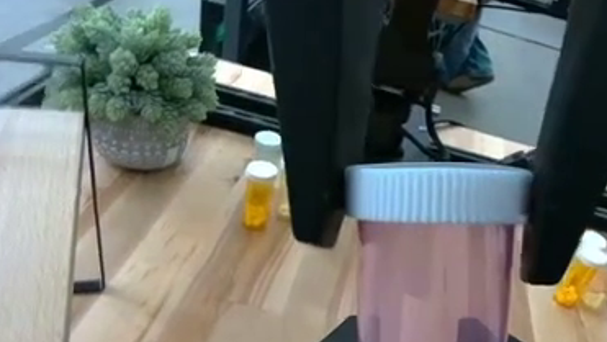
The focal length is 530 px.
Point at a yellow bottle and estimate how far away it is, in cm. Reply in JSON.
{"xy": [262, 172], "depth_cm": 46.7}
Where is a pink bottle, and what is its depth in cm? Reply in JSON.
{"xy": [436, 211], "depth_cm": 7.0}
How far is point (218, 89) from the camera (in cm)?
65.0
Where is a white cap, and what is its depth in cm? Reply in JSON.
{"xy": [400, 192], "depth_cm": 7.1}
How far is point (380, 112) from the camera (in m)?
0.591
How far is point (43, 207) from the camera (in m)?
0.245
